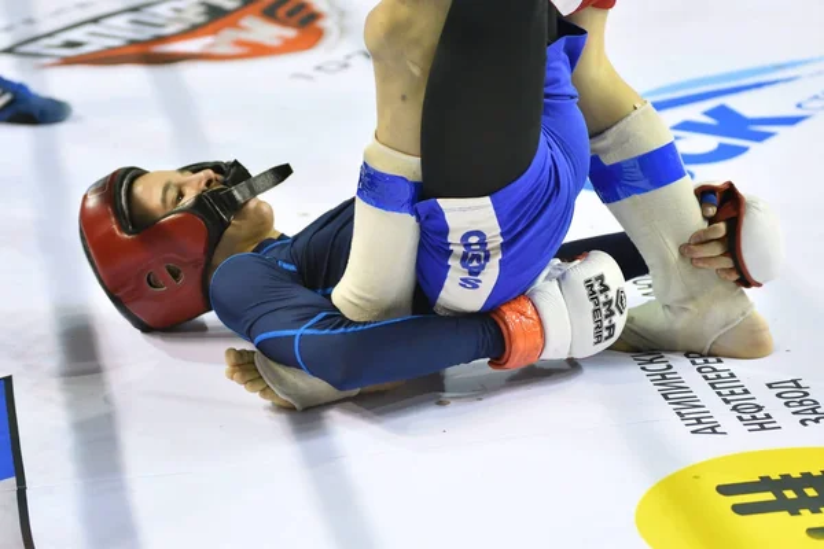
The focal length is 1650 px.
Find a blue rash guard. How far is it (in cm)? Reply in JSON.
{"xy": [320, 331], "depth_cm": 212.6}
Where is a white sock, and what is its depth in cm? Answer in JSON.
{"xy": [662, 235], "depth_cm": 228.9}
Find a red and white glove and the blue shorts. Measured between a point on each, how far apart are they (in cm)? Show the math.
Red and white glove: pixel (739, 236), depth ≈ 224.6 cm
Blue shorts: pixel (511, 214), depth ≈ 206.0 cm
Difference in the image plane ≈ 32.3 cm
Depth difference = 224.6 - 206.0 = 18.6 cm
Distance = √(difference in the image plane² + depth difference²) = √(32.3² + 18.6²) = 37.3 cm
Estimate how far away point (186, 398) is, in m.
2.275
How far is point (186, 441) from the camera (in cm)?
215.9
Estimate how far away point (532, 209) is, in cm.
209.1
